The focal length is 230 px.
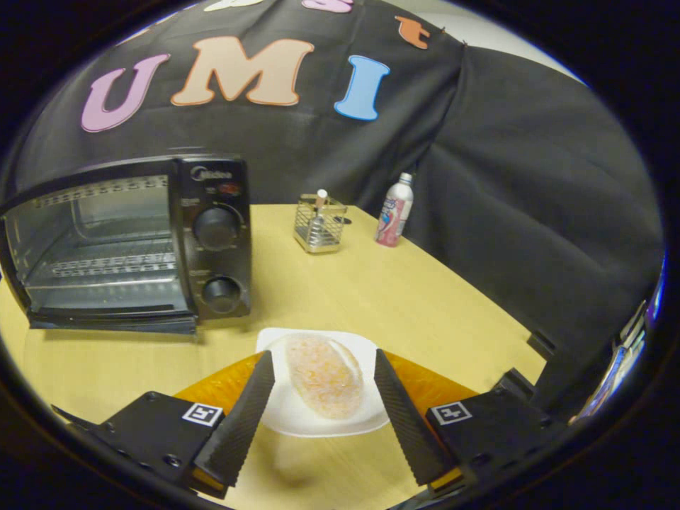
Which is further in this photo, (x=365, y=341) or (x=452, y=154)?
(x=452, y=154)

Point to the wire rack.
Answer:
[112,265]

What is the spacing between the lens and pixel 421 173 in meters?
0.933

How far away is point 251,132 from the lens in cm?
52.3

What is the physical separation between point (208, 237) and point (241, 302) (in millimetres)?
98

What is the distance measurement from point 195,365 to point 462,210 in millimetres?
986

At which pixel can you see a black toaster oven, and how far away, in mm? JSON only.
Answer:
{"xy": [212, 234], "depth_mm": 157}

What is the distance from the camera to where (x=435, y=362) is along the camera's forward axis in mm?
259

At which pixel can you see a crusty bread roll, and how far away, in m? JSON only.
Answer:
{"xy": [324, 374], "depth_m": 0.200}

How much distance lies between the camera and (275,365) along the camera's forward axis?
0.658 feet

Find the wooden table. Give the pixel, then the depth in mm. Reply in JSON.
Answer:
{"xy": [367, 290], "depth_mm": 385}

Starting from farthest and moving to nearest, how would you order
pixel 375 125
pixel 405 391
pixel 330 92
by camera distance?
pixel 375 125
pixel 330 92
pixel 405 391

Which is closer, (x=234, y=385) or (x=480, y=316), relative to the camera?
(x=234, y=385)

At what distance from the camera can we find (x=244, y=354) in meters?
0.208

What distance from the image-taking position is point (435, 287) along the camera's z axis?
17.99 inches

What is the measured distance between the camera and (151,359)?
0.153m

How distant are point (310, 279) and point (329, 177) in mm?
490

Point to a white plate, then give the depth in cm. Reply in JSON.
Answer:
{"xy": [297, 418], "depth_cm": 15.1}

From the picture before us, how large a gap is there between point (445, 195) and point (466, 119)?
419 millimetres

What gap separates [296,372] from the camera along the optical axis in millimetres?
196

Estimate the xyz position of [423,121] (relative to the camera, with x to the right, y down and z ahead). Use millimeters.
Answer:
(340, -619, 744)

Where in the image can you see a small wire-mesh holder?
(318, 223)

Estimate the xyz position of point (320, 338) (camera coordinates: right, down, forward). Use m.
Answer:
(-0.021, 0.107, 0.243)
